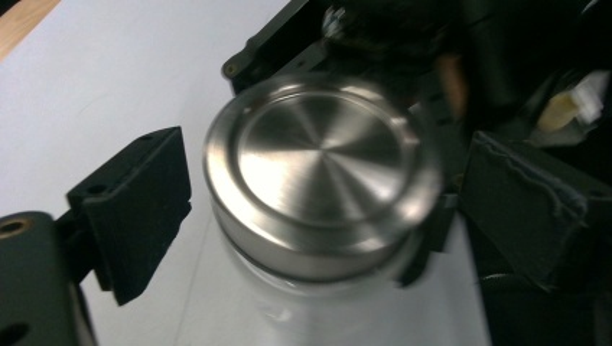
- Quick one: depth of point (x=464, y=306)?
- 21.1 cm or so.
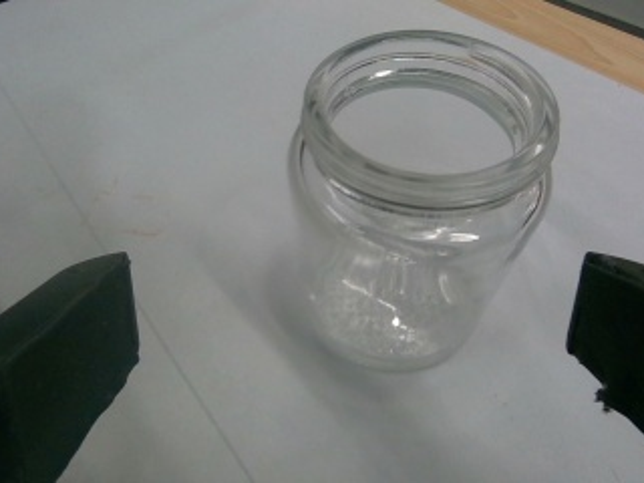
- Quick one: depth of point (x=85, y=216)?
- 22.1 cm or so.
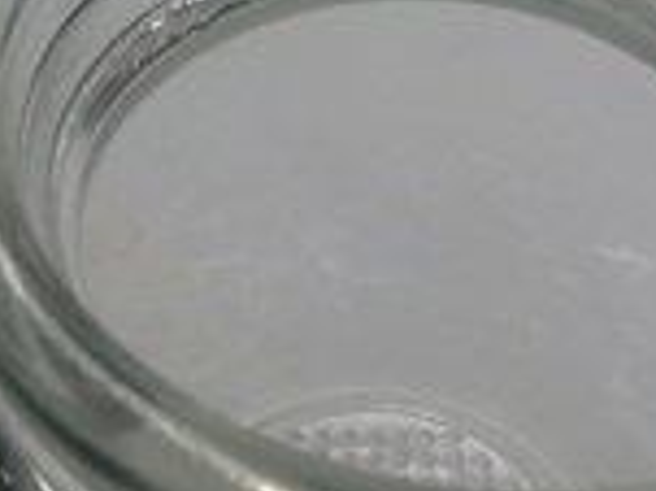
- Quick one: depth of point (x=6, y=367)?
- 6.6 cm or so.
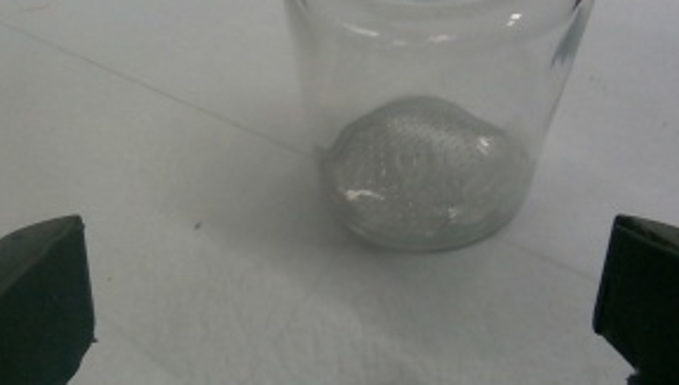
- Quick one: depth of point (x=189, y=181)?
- 19.7 cm or so.
